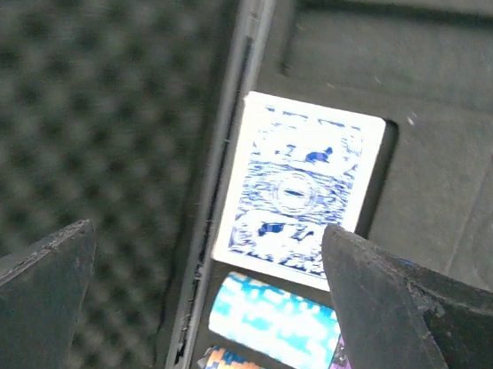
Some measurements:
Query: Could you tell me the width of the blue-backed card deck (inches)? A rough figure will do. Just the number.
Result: 3
